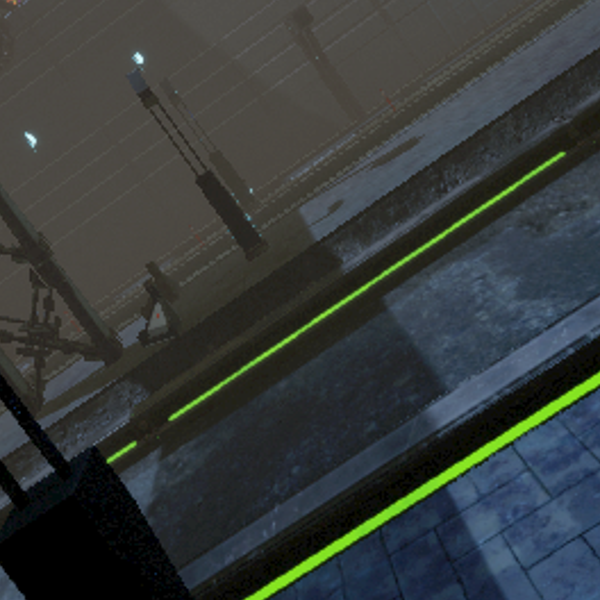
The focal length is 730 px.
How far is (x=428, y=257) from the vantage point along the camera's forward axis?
556 inches

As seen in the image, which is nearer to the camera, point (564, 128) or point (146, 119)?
point (564, 128)

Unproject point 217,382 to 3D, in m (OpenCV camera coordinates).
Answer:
(-1.71, 1.53, 14.78)

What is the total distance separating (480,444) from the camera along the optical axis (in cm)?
808

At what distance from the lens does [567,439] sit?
19.6 feet

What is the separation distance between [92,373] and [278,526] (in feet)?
38.3

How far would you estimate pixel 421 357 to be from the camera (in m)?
11.1

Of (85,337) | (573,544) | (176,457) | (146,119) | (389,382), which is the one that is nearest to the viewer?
(573,544)

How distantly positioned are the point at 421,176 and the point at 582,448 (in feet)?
34.9

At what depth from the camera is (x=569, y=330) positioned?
7924 millimetres

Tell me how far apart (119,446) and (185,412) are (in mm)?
1572

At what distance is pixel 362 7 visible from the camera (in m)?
28.3

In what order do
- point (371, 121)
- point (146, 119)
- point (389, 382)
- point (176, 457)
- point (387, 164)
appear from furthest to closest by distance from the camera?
point (146, 119), point (371, 121), point (387, 164), point (176, 457), point (389, 382)

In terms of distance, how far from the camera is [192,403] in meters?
14.8

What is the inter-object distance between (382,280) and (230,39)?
1784 cm

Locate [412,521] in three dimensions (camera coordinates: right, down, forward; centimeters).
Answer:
(83, 166, 627)

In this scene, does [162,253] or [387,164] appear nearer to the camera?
[387,164]

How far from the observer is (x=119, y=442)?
14.9 meters

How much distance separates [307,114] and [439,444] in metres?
23.6

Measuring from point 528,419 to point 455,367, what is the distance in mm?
2347

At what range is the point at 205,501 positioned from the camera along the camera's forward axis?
11.5 meters

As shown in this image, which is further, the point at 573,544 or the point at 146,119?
the point at 146,119

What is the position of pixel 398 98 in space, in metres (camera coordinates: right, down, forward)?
(3.64, -7.68, 27.13)
